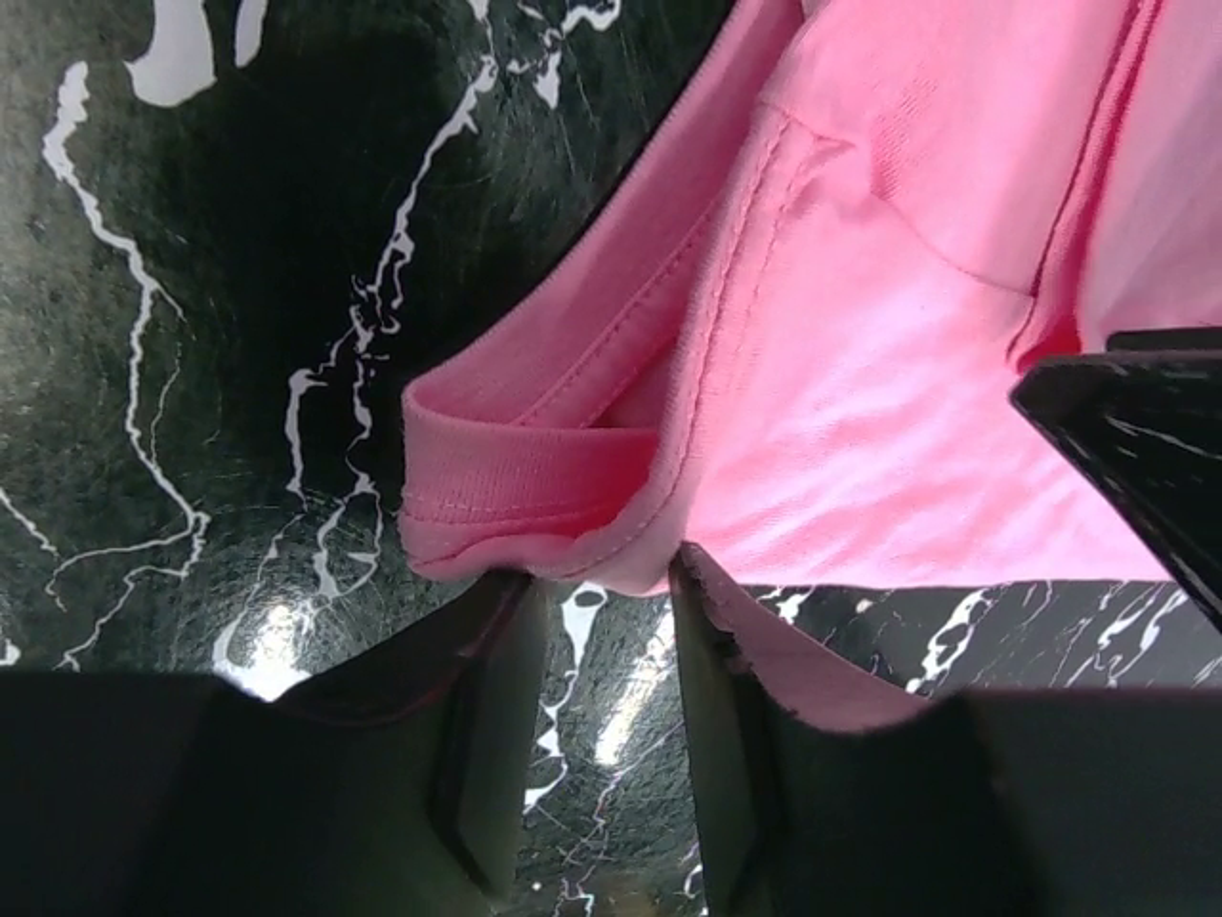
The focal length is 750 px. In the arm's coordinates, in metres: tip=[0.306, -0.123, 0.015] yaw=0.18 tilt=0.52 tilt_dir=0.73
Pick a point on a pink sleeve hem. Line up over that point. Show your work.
Pink sleeve hem: pixel (516, 505)
Going straight down, the gripper lands at: (604, 562)
Gap right in the picture ≈ -0.018 m
Gap up in the picture ≈ 0.024 m
Picture right, in the arm's axes = (cos(yaw), sin(yaw)) = (cos(0.18), sin(0.18)) = (0.984, 0.179)
Picture up, in the arm's axes = (-sin(yaw), cos(yaw)) = (-0.179, 0.984)
Move = gap right × picture right + gap up × picture up = -0.018 × (0.984, 0.179) + 0.024 × (-0.179, 0.984) = (-0.022, 0.020) m
Goal = tip + move = (0.306, -0.123) + (-0.022, 0.020) = (0.284, -0.103) m
Length of the move = √((-0.022)² + 0.020²) = 0.030 m
Lined up already (within 0.02 m)? 0.030 ≥ 0.02, so no
